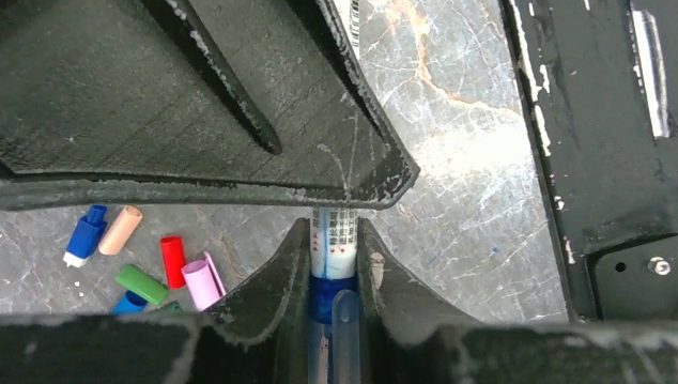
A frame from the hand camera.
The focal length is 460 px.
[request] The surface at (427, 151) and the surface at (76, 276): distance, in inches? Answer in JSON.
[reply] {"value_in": 9.1}
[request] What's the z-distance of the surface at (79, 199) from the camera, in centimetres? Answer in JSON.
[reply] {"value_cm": 6.8}
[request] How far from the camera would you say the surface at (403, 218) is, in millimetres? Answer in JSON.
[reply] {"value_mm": 277}
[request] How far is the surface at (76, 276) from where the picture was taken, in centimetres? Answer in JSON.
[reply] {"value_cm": 29.2}
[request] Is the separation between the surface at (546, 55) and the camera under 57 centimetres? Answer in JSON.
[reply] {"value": true}
